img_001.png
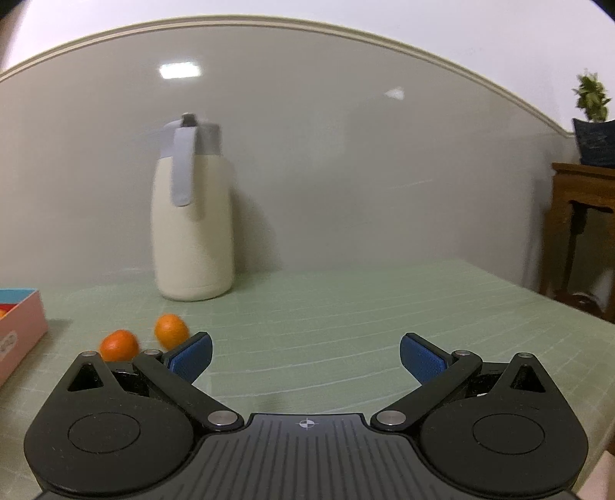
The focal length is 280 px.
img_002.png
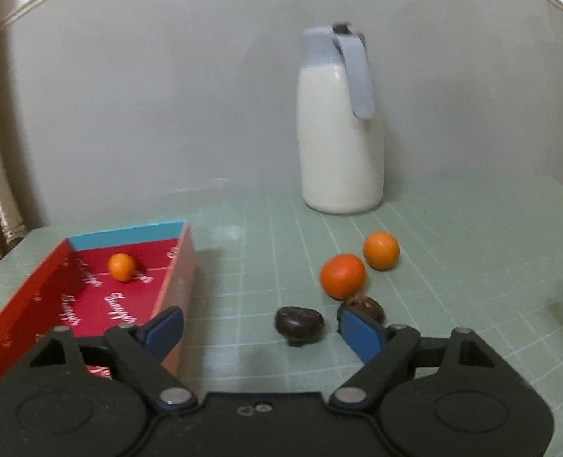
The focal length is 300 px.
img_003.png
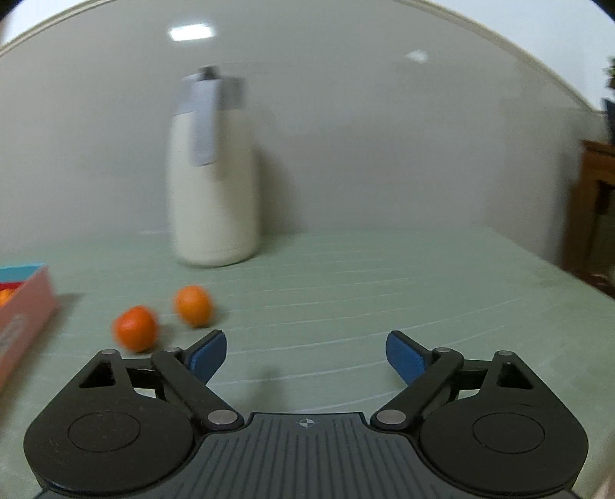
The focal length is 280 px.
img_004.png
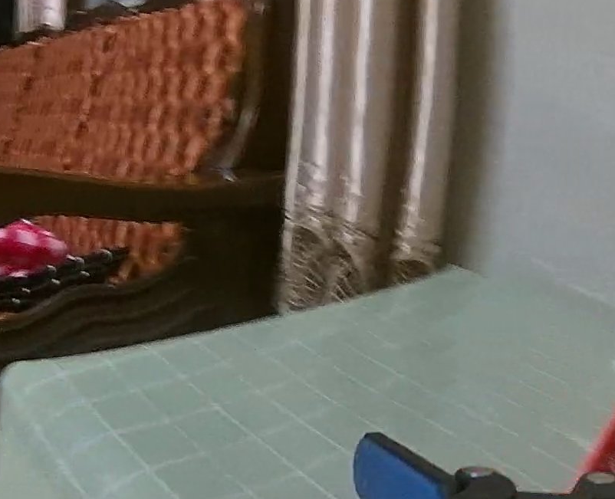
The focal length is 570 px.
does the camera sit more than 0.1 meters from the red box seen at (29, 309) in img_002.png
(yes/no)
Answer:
yes
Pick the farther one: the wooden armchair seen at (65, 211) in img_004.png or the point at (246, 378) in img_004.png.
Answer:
Looks like the wooden armchair seen at (65, 211) in img_004.png.
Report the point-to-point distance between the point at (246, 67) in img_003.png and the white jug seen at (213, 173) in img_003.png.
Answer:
roughly 0.249 meters
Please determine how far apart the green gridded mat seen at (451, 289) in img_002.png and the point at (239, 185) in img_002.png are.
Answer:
My estimate is 0.400 meters.
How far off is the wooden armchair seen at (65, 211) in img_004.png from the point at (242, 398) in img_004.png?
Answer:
0.340 meters or so.
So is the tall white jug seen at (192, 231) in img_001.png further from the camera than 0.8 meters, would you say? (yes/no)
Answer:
no
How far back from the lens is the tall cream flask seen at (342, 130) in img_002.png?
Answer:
Roughly 0.352 meters from the viewpoint.
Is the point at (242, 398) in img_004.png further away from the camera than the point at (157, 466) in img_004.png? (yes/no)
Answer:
yes
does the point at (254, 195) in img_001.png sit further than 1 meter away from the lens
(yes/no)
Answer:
no
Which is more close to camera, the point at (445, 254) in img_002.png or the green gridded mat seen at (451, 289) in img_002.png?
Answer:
The green gridded mat seen at (451, 289) in img_002.png is in front.
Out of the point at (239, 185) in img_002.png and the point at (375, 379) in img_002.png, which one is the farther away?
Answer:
It would be the point at (239, 185) in img_002.png.
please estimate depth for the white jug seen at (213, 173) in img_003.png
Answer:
0.318 meters.
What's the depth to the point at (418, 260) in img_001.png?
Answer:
The point at (418, 260) in img_001.png sits about 0.647 meters away.
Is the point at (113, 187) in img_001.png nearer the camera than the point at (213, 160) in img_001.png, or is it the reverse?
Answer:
The point at (213, 160) in img_001.png, it seems.
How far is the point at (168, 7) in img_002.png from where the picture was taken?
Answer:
It's about 0.389 meters away.
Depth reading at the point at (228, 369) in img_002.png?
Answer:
0.195 meters.
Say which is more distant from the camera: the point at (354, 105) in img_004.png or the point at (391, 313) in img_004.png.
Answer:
Looks like the point at (354, 105) in img_004.png.
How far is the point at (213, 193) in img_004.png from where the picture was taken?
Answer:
Roughly 0.694 meters from the viewpoint.
